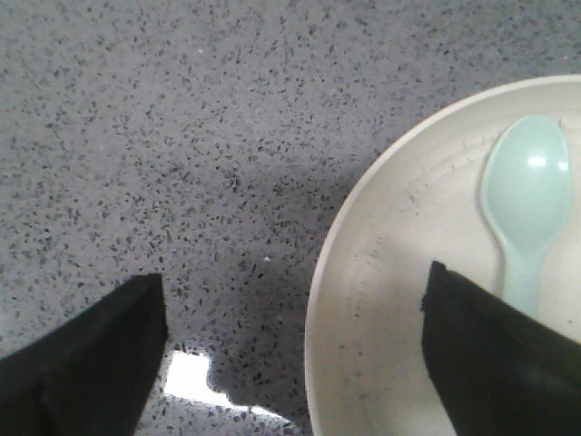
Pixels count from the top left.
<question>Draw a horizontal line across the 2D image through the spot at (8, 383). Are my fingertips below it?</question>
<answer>no</answer>
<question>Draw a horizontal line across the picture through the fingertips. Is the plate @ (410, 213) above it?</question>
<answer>yes</answer>
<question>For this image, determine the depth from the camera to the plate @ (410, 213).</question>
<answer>approx. 18.3 centimetres</answer>
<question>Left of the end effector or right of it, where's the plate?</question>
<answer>right</answer>
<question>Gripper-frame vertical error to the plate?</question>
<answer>up by 0.2 centimetres</answer>
